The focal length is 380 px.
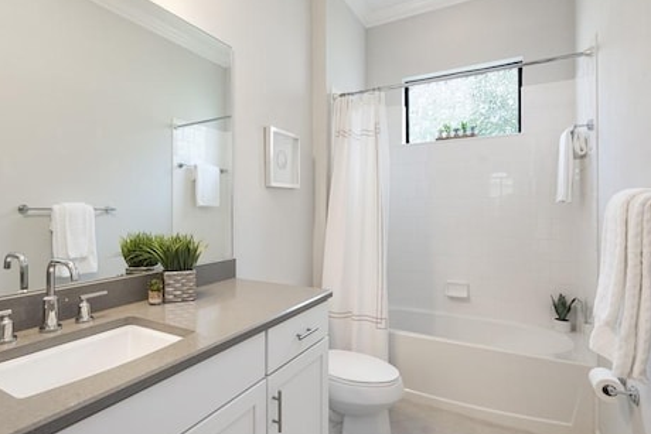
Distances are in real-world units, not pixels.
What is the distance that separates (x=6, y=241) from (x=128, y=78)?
70 centimetres

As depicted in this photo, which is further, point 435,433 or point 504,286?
point 504,286

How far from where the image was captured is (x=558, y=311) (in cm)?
266

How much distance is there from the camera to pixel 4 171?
38.2 inches

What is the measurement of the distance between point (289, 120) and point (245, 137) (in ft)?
1.47

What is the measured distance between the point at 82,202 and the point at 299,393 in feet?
3.20

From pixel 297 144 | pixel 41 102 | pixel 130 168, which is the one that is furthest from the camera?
pixel 297 144

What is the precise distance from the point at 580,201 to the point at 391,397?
179 centimetres

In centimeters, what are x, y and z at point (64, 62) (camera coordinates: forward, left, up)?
(113, 83, 49)

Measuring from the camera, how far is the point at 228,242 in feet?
5.90

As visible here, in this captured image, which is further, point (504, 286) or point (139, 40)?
point (504, 286)

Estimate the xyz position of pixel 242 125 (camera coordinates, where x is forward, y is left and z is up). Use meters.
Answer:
(1.87, 0.43, 0.46)

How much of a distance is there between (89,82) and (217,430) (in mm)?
1149

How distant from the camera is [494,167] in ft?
9.49

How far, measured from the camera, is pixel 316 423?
56.8 inches

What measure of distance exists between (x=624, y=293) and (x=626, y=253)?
0.11m

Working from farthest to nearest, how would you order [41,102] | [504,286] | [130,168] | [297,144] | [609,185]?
[504,286] → [297,144] → [609,185] → [130,168] → [41,102]

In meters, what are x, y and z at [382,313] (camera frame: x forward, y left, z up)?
(2.37, -0.34, -0.59)

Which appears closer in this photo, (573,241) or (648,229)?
(648,229)

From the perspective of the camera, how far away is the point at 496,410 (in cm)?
223

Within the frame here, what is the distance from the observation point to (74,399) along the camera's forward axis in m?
0.62

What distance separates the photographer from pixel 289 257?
2303mm

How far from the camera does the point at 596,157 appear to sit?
2.10 metres
